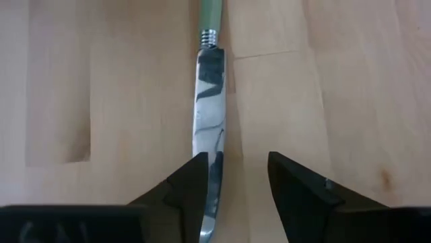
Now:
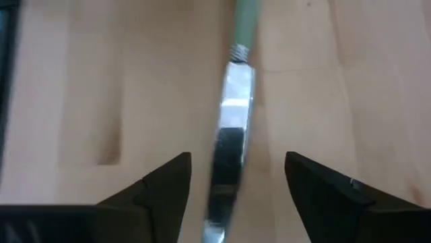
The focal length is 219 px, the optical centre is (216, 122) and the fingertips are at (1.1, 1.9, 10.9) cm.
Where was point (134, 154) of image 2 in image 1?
[103, 151]
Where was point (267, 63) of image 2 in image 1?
[237, 49]
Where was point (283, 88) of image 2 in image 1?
[254, 74]
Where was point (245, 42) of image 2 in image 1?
[214, 27]
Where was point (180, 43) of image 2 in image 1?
[147, 33]
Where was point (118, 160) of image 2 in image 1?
[88, 158]
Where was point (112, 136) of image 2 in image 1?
[80, 134]
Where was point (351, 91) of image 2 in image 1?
[322, 77]
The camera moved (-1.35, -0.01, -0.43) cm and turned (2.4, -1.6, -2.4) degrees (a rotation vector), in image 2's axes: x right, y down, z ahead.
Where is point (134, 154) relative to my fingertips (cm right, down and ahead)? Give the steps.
In image 1: (103, 151)
Lens distortion: small
Without the rotation = (103, 151) rotated by (-2.4, 1.6, 2.4) degrees = (109, 155)
Shift in x = 109 - 134 = -25 px
Pixels from centre = 109 - 216 = -107 px
Depth = (focal length × move right - pixels from centre × move ahead) / shift = (219 × (-1.35) - (-107) × (-0.43)) / (-25) = (-295.65 - 46.01) / (-25) = -341.66 / (-25) = 13.7 cm
Right of the camera = (x - centre x) × depth / focal length = (134 - 216) × 13.7 / 219 = -5.1 cm
Down from the camera = (y - centre y) × depth / focal length = (154 - 122) × 13.7 / 219 = 2.0 cm
From the fingertips = (right, down, depth) - fingertips = (-5.1, 2.0, 13.7) - (1.1, 1.9, 10.9) = (-6.2, 0.1, 2.8) cm
If I closed now, would that point be between the fingertips? no
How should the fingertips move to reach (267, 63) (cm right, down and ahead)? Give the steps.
In image 1: (237, 49)
Lens distortion: small
Without the rotation = (237, 49) rotated by (-2.4, 1.6, 2.4) degrees = (246, 60)
Shift in x = 246 - 267 = -21 px
Pixels from centre = 246 - 216 = 30 px
Depth = (focal length × move right - pixels from centre × move ahead) / shift = (219 × (-1.35) - 30 × (-0.43)) / (-21) = (-295.65 - (-12.9)) / (-21) = -282.75 / (-21) = 13.5 cm
Right of the camera = (x - centre x) × depth / focal length = (267 - 216) × 13.5 / 219 = 3.1 cm
Down from the camera = (y - centre y) × depth / focal length = (63 - 122) × 13.5 / 219 = -3.6 cm
From the fingertips = (right, down, depth) - fingertips = (3.1, -3.6, 13.5) - (1.1, 1.9, 10.9) = (2.0, -5.5, 2.6) cm
If I closed now, would that point be between the fingertips? no
